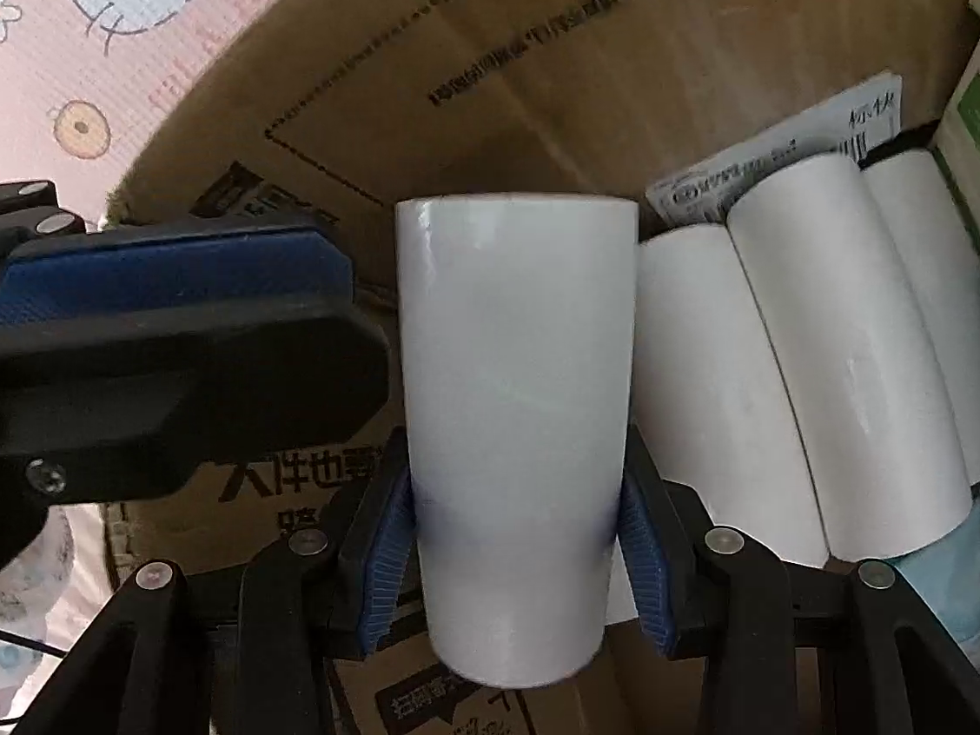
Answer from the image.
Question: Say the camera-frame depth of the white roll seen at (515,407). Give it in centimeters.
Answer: The white roll seen at (515,407) sits about 8.4 centimeters away.

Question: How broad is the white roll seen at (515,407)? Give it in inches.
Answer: Around 1.5 inches across.

